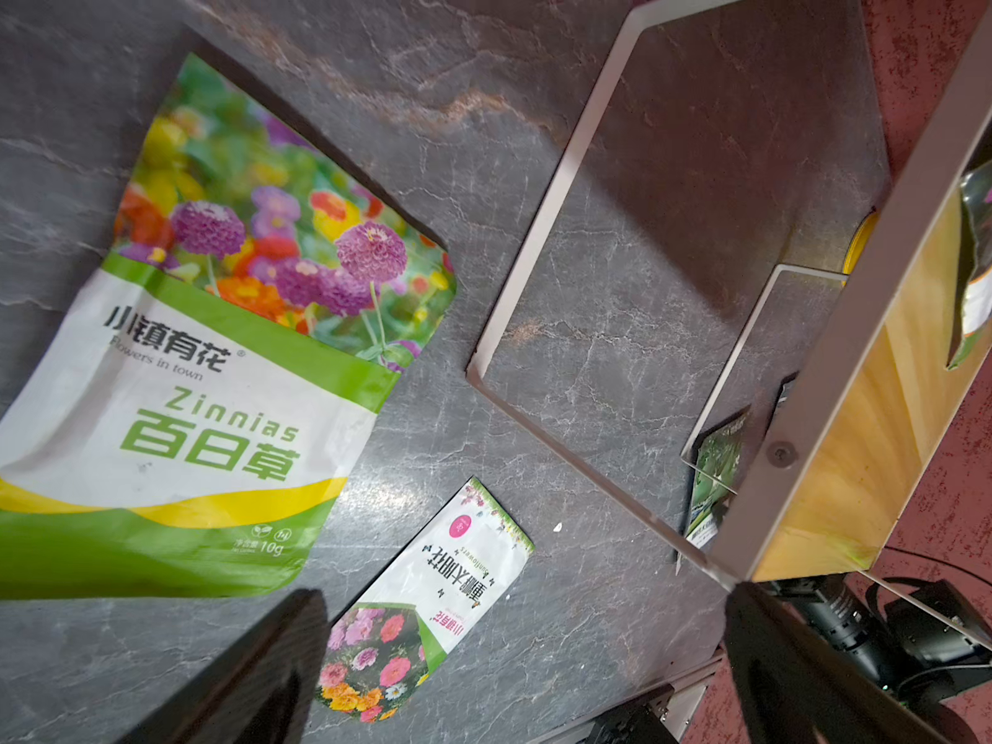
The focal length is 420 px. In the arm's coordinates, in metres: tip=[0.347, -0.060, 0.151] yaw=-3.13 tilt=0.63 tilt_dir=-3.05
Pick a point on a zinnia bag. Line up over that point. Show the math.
Zinnia bag: pixel (191, 360)
Spot straight below the gripper: (356, 387)
Gap right in the picture ≈ -0.054 m
Gap up in the picture ≈ 0.027 m
Picture right, in the arm's axes = (cos(yaw), sin(yaw)) = (cos(-3.13), sin(-3.13)) = (-1.000, -0.012)
Picture up, in the arm's axes = (-sin(yaw), cos(yaw)) = (0.012, -1.000)
Move = gap right × picture right + gap up × picture up = -0.054 × (-1.000, -0.012) + 0.027 × (0.012, -1.000) = (0.054, -0.026) m
New position = tip + move = (0.347, -0.060) + (0.054, -0.026) = (0.401, -0.086) m
Distance to move = √(0.054² + (-0.026)²) = 0.060 m
Lined up to begin with (within 0.02 m)? 0.060 ≥ 0.02, so no
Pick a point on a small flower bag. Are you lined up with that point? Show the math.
Small flower bag: pixel (449, 578)
Spot straight below the gripper: (356, 387)
Gap right in the picture ≈ 0.037 m
Gap up in the picture ≈ -0.149 m
Picture right, in the arm's axes = (cos(yaw), sin(yaw)) = (cos(-3.13), sin(-3.13)) = (-1.000, -0.012)
Picture up, in the arm's axes = (-sin(yaw), cos(yaw)) = (0.012, -1.000)
Move = gap right × picture right + gap up × picture up = 0.037 × (-1.000, -0.012) + (-0.149) × (0.012, -1.000) = (-0.039, 0.149) m
New position = tip + move = (0.347, -0.060) + (-0.039, 0.149) = (0.308, 0.089) m
Distance to move = √((-0.039)² + 0.149²) = 0.154 m
Lined up (within 0.02 m)? 0.154 ≥ 0.02, so no
